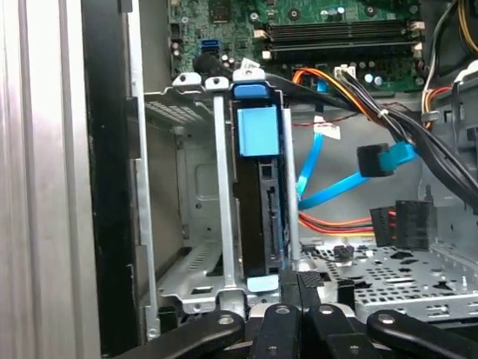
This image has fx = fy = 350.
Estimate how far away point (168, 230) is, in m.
0.282
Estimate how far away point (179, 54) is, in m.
0.324
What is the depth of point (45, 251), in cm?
33.9
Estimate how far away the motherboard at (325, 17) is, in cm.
34.0
